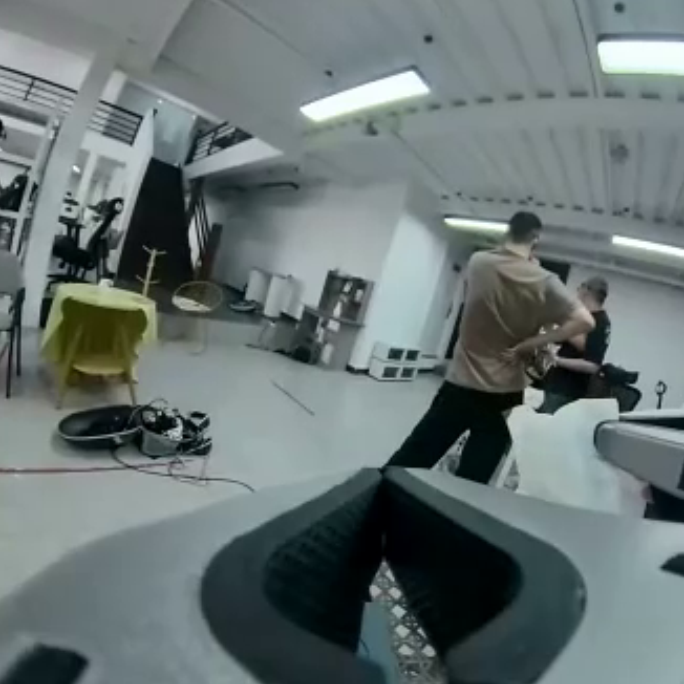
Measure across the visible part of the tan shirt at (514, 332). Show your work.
Real size ≈ 58.4 cm
Edge pixels: (503, 392), (527, 262)
Apparent size = √((527 - 503)² + (392 - 262)²) = 132 px
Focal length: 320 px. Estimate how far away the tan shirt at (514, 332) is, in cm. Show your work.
Distance = focal length · real size / apparent size = 320 · 58.4 / 132 = 141.6 cm
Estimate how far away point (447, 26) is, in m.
1.556
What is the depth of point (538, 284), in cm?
126.9
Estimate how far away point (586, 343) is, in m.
1.912
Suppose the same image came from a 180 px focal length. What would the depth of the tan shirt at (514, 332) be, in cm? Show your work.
Distance = focal length · real size / apparent size = 180 · 58.4 / 132 = 79.6 cm
